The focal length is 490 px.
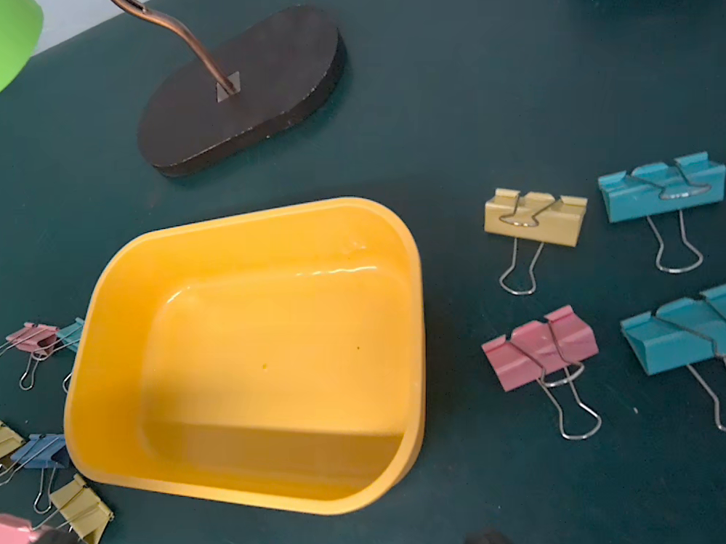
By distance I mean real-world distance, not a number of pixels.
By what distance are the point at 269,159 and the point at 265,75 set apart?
77 mm

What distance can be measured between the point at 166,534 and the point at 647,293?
33.0cm

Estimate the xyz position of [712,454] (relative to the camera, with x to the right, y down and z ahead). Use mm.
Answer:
(159, 82, 272)

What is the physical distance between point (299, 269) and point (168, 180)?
193 millimetres

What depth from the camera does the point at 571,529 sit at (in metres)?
0.272

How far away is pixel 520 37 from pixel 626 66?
7.5 centimetres

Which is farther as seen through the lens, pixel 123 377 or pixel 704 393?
pixel 123 377

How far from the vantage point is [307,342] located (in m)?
0.348

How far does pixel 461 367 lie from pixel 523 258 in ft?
0.246

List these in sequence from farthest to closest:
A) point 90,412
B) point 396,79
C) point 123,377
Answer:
point 396,79, point 123,377, point 90,412

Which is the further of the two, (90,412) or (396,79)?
(396,79)

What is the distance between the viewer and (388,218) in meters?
0.288

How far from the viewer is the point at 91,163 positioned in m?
0.513

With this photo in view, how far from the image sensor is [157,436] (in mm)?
349

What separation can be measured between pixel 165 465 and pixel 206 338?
0.095 m

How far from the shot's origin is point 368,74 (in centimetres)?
43.8

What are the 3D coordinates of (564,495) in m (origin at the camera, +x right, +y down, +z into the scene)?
(0.099, 0.108, 0.278)

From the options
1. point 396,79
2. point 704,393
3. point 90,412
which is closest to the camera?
point 704,393

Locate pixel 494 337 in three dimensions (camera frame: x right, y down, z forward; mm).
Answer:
(74, 37, 320)

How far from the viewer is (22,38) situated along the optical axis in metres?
0.281

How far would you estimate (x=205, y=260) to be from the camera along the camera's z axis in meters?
0.365

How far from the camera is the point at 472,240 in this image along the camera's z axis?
34.9 centimetres
